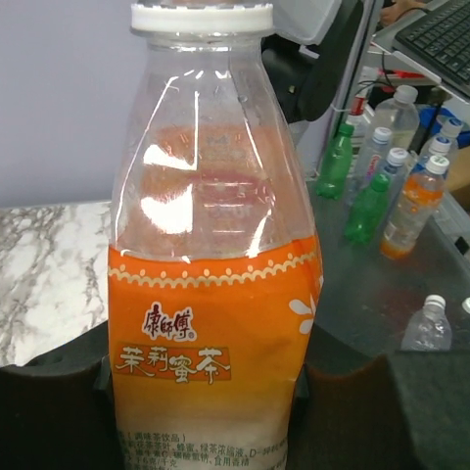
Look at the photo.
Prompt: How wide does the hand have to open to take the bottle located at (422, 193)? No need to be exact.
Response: 62 millimetres.

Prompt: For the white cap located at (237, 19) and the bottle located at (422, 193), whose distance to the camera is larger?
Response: The bottle.

